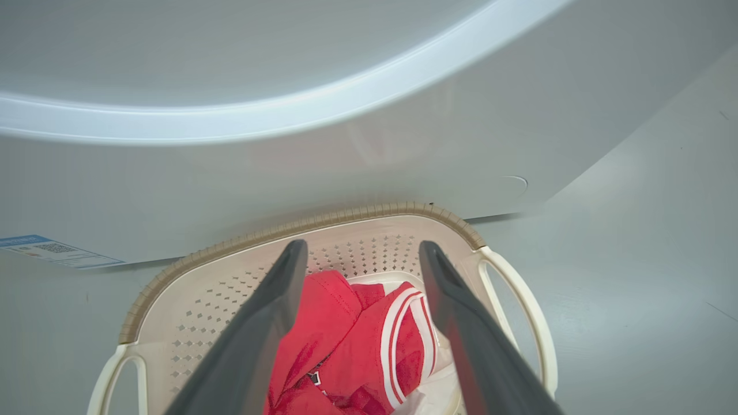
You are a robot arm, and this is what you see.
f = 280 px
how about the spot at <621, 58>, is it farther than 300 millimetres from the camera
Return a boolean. False
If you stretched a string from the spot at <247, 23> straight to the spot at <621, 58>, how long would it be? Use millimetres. Somewhere around 197 millimetres.
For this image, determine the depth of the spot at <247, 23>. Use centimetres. It's about 12.5 centimetres away.
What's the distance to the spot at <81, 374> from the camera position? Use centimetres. Depth: 34.0 centimetres.
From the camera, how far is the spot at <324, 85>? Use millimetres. 161 millimetres, roughly.
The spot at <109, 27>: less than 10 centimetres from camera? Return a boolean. False
